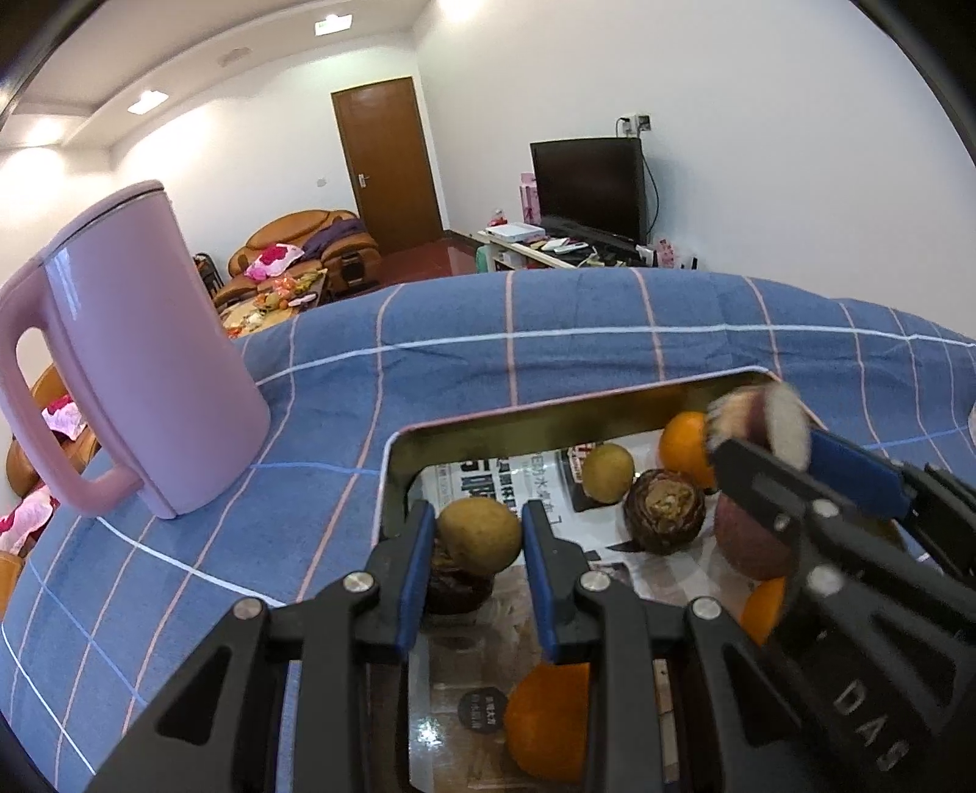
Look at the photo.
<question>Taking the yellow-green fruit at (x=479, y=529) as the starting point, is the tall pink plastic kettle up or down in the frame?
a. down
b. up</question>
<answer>b</answer>
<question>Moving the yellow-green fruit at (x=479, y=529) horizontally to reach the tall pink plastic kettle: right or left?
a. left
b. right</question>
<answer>a</answer>
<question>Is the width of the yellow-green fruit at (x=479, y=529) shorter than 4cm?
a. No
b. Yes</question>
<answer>b</answer>
